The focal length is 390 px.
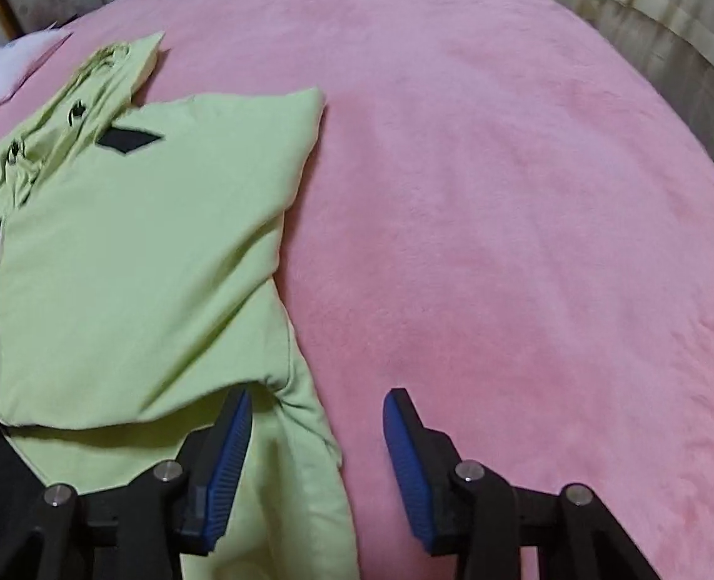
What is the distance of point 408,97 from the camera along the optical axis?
0.822ft

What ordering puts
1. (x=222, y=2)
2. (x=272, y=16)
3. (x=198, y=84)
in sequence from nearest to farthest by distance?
(x=198, y=84) < (x=272, y=16) < (x=222, y=2)

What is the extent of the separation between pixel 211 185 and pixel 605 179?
24.0 centimetres

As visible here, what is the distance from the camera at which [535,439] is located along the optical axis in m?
0.13

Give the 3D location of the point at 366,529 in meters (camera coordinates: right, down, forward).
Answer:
(0.005, 0.089, 0.123)

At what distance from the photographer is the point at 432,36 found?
0.31m

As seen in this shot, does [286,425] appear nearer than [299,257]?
Yes

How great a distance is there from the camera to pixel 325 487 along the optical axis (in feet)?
0.42

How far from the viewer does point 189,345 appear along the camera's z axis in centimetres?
14.9

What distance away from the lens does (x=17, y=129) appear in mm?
321

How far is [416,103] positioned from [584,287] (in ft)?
0.55

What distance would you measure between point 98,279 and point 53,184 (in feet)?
0.52

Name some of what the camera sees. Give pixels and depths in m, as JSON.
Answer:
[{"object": "bed", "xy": [534, 181], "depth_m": 0.198}]

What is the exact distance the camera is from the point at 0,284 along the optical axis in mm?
196

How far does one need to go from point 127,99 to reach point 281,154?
0.699 ft

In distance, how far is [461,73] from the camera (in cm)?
26.7

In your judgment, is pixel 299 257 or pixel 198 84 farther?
pixel 198 84

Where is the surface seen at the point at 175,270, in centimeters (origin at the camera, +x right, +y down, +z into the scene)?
(-8.7, -1.0, 17.1)
